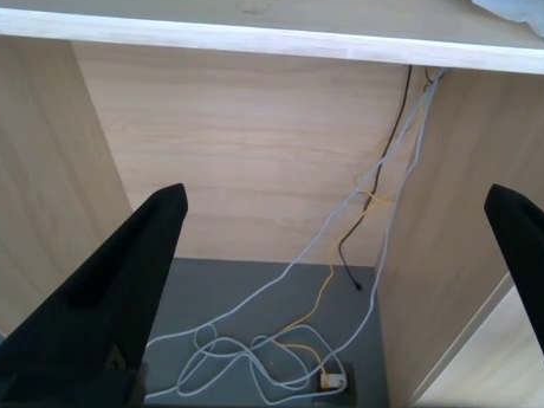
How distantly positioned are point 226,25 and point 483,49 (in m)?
0.17

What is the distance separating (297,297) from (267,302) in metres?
0.08

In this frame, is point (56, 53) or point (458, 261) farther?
point (56, 53)

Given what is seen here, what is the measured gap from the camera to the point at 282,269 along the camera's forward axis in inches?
43.96

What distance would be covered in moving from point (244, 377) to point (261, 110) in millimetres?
622

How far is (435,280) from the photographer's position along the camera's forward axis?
25.77 inches

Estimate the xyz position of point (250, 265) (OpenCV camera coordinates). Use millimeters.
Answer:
(-57, 179, 1128)

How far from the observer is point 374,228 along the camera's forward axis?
0.99 meters

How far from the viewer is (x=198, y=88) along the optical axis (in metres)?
0.77

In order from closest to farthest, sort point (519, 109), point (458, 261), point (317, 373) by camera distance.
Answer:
point (519, 109)
point (458, 261)
point (317, 373)

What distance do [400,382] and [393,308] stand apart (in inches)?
6.39

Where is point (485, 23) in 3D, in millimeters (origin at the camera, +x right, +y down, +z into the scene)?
(156, -132, 275)

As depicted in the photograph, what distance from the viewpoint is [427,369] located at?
68.1cm

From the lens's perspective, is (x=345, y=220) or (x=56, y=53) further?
(x=345, y=220)

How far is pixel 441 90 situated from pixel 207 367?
0.81 m

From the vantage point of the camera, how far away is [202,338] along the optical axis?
39.76 inches

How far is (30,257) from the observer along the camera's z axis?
2.247 ft

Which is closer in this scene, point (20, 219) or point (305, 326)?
point (20, 219)

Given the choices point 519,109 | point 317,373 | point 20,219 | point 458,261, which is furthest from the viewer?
point 317,373

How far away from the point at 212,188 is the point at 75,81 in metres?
0.35

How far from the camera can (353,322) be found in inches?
39.71

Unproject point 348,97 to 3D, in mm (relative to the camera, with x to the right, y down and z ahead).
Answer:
(151, -205, 760)

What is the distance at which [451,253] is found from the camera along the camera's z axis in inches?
23.65
